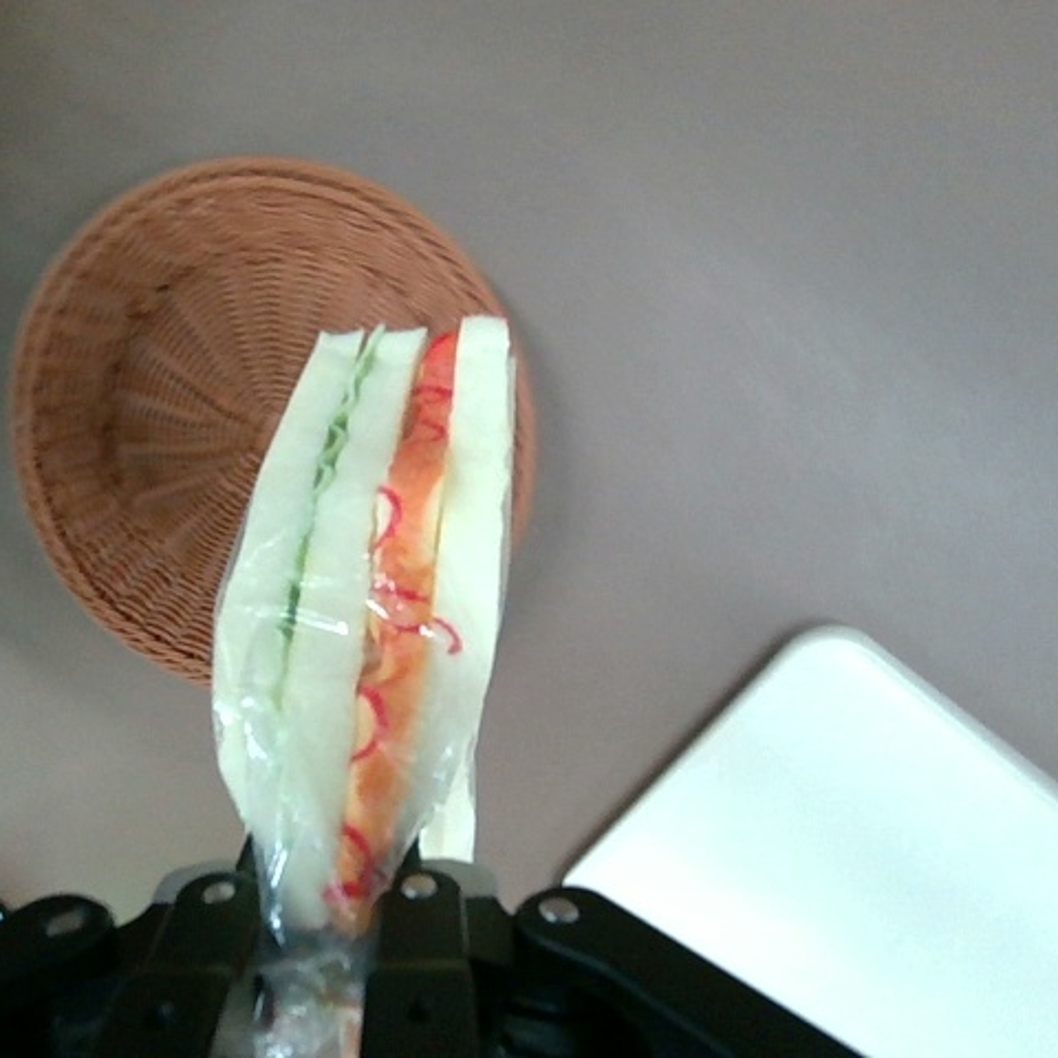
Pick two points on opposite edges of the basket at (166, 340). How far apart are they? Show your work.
Real size ≈ 27.5 cm
Edge pixels: (55, 565), (365, 181)
Size in the image = √((365 − 55)² + (565 − 181)²) = 494 px
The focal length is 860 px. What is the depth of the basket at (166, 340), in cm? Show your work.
Depth = focal length × real size ÷ size in the image = 860 × 27.5 ÷ 494 = 47.9 cm
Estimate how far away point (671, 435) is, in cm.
48.3
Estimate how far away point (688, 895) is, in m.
0.542
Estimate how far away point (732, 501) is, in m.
0.486
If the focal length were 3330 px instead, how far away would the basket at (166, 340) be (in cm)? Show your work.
Depth = focal length × real size ÷ size in the image = 3330 × 27.5 ÷ 494 = 185.4 cm
